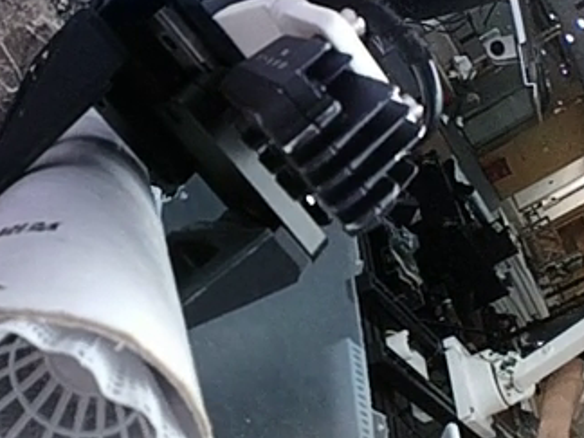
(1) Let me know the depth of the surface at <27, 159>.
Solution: Roughly 15.9 centimeters.
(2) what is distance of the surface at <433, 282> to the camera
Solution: Roughly 375.5 centimeters.
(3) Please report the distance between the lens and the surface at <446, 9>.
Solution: Roughly 20.0 centimeters.
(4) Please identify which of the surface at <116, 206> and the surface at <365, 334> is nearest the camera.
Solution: The surface at <116, 206>.
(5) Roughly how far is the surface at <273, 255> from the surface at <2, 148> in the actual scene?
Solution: Roughly 8.7 centimeters.
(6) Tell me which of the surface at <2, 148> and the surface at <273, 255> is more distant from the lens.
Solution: The surface at <273, 255>.
